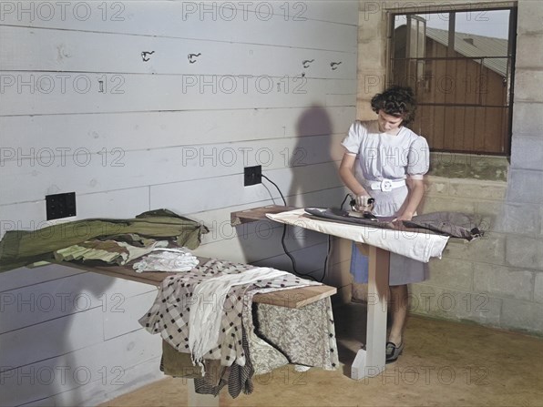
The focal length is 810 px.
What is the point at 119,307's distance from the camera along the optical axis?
3721 millimetres

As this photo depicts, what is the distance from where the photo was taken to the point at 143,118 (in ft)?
12.2

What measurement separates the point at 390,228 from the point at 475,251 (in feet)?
4.46

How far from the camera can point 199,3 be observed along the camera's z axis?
13.0ft

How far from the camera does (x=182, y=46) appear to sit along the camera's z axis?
3889 millimetres

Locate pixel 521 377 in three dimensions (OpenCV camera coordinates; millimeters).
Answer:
(1285, 894, 4160)

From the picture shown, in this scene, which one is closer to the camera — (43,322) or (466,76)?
(43,322)

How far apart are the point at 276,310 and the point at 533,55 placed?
8.64ft

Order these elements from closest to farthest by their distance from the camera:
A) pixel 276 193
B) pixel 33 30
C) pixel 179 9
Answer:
pixel 33 30, pixel 179 9, pixel 276 193

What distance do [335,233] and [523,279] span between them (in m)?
1.48

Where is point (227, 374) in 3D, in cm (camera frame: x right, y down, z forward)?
(-15, 56, 267)

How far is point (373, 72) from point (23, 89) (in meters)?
2.56

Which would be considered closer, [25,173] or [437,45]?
[25,173]

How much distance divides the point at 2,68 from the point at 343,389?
7.10 feet

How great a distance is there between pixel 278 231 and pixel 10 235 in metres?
1.89

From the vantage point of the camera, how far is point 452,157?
4.94 meters

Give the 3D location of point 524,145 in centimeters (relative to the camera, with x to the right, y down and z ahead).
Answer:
(145, -33, 464)

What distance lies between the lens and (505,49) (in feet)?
15.5

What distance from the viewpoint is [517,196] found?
185 inches

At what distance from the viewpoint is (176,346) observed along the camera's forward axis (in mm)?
2672

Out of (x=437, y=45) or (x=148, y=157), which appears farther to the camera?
(x=437, y=45)

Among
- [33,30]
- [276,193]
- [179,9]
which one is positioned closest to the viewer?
[33,30]

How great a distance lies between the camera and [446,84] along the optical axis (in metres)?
4.93
